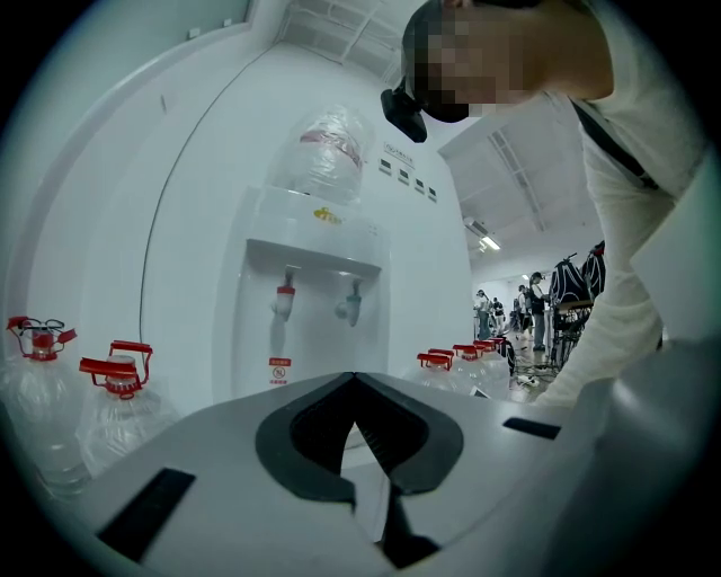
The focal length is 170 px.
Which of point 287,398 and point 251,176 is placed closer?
point 287,398

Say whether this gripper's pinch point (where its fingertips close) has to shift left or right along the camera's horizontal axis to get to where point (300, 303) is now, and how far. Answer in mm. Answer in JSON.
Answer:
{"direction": "left", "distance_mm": 108}

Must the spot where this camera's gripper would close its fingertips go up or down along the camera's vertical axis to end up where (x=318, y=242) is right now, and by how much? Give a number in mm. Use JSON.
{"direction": "up", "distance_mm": 128}

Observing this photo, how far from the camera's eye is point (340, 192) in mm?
375

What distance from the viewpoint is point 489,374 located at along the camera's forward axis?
0.607 m

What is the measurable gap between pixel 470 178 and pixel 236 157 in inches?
162.20

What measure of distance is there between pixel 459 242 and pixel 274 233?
1250 mm

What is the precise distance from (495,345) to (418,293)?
1.987ft

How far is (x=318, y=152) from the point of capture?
0.350 m

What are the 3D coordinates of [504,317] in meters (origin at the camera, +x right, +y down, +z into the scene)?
(5.460, 1.130, 5.232)

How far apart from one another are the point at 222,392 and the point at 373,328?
10.68 inches

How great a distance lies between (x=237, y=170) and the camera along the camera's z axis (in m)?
0.452

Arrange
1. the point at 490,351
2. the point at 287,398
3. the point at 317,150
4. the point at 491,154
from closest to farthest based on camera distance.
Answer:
the point at 287,398 → the point at 317,150 → the point at 490,351 → the point at 491,154

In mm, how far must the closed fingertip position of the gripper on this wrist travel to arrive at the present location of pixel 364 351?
220

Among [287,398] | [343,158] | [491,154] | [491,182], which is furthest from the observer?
[491,182]

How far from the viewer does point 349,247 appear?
1.003 feet

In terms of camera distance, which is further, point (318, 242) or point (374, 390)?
point (318, 242)

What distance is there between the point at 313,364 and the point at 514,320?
25.371ft

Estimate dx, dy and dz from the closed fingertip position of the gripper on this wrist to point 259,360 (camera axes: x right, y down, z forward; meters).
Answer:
(-0.160, 0.058, 0.116)

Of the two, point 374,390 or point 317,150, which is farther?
point 317,150

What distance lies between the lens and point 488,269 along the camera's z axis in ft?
18.468

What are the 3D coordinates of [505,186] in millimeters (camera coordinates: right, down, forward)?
(3268, -2267, 2773)

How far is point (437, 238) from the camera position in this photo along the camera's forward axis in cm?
97.6

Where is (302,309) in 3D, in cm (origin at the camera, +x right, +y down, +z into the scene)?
(-9.6, 3.7, 27.8)

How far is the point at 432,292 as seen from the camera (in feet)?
2.842

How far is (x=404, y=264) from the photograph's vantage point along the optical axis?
79.1 centimetres

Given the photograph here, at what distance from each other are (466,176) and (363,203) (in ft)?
11.844
